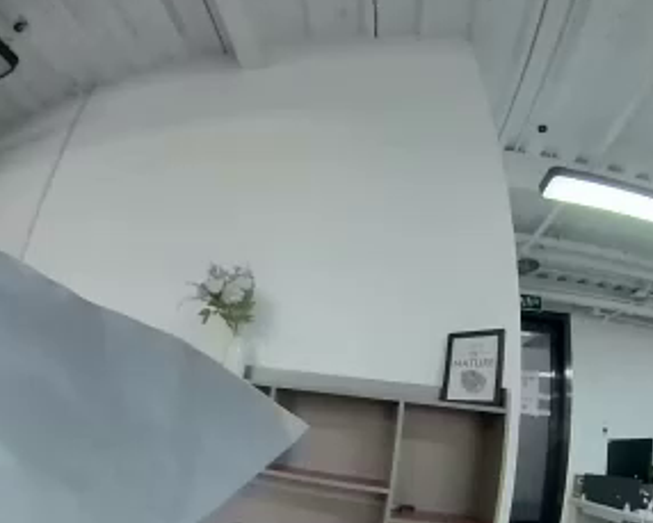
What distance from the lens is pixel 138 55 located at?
1765 mm

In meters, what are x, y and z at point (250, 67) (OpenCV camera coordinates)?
(-0.335, -0.979, 1.670)

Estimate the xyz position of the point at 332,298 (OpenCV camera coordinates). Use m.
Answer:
(0.019, 0.109, 1.067)

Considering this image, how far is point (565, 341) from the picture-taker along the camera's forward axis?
11.253ft

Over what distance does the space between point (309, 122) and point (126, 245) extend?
88.4cm

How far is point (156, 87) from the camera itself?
5.636ft

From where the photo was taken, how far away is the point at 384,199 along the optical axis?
4.020 ft

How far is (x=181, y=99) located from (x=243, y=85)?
1.042ft

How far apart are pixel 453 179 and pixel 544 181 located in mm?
1075

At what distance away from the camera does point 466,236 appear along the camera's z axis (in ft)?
3.769

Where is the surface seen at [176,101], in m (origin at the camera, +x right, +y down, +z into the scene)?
(-0.699, -0.834, 1.623)

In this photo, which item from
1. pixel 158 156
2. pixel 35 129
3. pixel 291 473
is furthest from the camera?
pixel 35 129

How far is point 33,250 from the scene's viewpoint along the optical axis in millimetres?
1300

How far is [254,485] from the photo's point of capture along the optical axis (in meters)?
0.812

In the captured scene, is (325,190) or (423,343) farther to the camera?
(325,190)

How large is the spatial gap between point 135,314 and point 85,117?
1409 mm

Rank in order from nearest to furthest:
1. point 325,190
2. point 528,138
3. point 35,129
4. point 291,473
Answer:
point 291,473 < point 325,190 < point 35,129 < point 528,138

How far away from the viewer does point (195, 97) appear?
5.296ft

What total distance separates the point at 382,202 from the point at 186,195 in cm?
73.9

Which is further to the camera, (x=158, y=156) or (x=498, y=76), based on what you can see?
(x=498, y=76)

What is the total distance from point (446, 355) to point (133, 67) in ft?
7.270

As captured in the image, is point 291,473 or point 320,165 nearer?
point 291,473

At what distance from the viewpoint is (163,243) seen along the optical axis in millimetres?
1221
